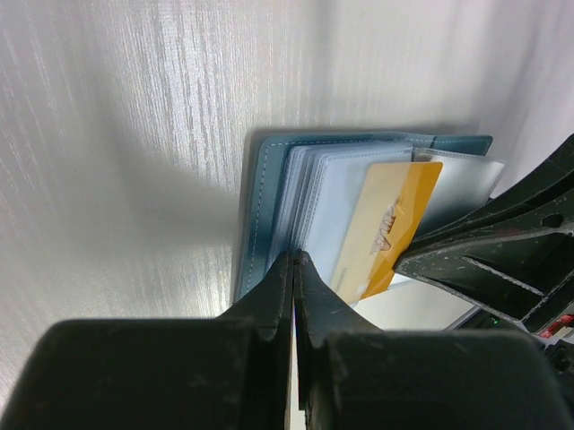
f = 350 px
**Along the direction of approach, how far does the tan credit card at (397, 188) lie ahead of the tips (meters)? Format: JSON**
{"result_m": 0.03}

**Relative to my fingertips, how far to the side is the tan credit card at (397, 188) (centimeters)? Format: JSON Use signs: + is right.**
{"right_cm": 5}

